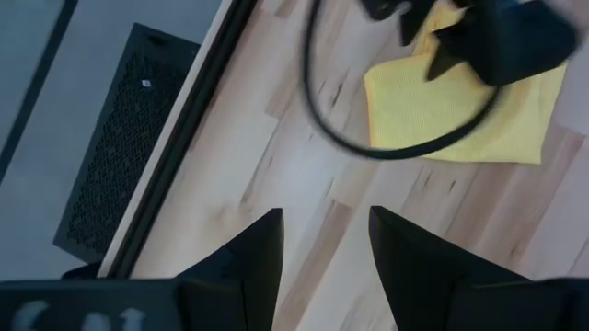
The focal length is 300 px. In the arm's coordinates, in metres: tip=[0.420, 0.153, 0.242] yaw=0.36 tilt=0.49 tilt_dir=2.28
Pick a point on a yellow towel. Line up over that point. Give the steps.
Yellow towel: pixel (418, 108)
Where the gripper would land: (344, 207)
Error right in the image ≈ 0.086 m
Error up in the image ≈ 0.111 m
Image right, in the arm's axes = (cos(yaw), sin(yaw)) = (cos(0.36), sin(0.36)) = (0.936, 0.352)
Image up, in the arm's axes = (-sin(yaw), cos(yaw)) = (-0.352, 0.936)
Move = error right · image right + error up · image up = 0.086 · (0.936, 0.352) + 0.111 · (-0.352, 0.936) = (0.041, 0.134) m
Goal = tip + move = (0.420, 0.153) + (0.041, 0.134) = (0.461, 0.287) m
Distance to move = √(0.041² + 0.134²) = 0.140 m
Lined up before moving (within 0.02 m)? 0.140 ≥ 0.02, so no
